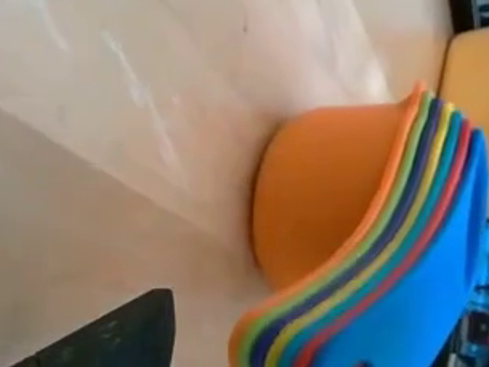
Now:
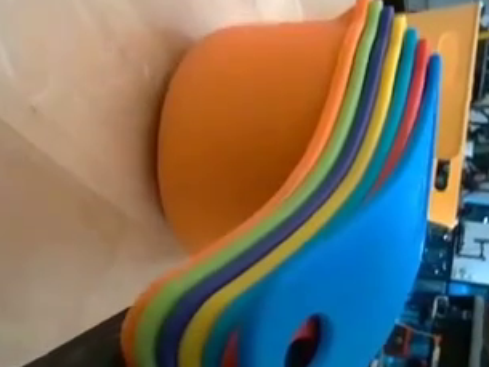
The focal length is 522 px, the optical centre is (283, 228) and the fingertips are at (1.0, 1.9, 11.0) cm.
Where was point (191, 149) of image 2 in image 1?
[278, 208]
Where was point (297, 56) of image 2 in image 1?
[362, 135]
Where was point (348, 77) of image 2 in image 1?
[400, 160]
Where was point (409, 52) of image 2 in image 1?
[454, 132]
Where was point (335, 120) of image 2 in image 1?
[387, 196]
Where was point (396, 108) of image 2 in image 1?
[438, 184]
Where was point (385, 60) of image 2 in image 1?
[433, 141]
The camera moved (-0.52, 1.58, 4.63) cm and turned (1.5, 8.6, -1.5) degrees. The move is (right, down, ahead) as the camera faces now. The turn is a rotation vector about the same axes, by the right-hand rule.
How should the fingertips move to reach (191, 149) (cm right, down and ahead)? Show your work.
Same point in image 1: (278, 208)
Lens distortion: small
With the camera's turn undone = (278, 208) rotated by (-1.5, -8.6, 1.5) degrees = (199, 220)
Disparity in y = 220 - 149 = 71 px
Pixels from centre = 220 - 228 = -8 px
Depth = (focal length × move down - pixels from centre × move ahead) / disparity = (522 × 1.58 - (-8) × 4.63) / 71 = (824.76 - (-37.04)) / 71 = 861.8 / 71 = 12.1 cm
Right of the camera = (x - centre x) × depth / focal length = (191 - 283) × 12.1 / 522 = -2.1 cm
Down from the camera = (y - centre y) × depth / focal length = (149 - 228) × 12.1 / 522 = -1.8 cm
Offset = (right, down, depth) - fingertips = (-2.1, -1.8, 12.1) - (1.0, 1.9, 11.0) = (-3.1, -3.7, 1.1) cm
Between the fingers? no
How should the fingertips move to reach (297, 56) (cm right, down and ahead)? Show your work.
Same point in image 1: (362, 135)
Lens distortion: small
With the camera's turn undone = (362, 135) rotated by (-1.5, -8.6, 1.5) degrees = (285, 151)
Disparity in y = 151 - 56 = 95 px
Pixels from centre = 151 - 228 = -77 px
Depth = (focal length × move down - pixels from centre × move ahead) / disparity = (522 × 1.58 - (-77) × 4.63) / 95 = (824.76 - (-356.51)) / 95 = 1181.27 / 95 = 12.4 cm
Right of the camera = (x - centre x) × depth / focal length = (297 - 283) × 12.4 / 522 = 0.3 cm
Down from the camera = (y - centre y) × depth / focal length = (56 - 228) × 12.4 / 522 = -4.1 cm
Offset = (right, down, depth) - fingertips = (0.3, -4.1, 12.4) - (1.0, 1.9, 11.0) = (-0.7, -6.0, 1.4) cm
Between the fingers? no
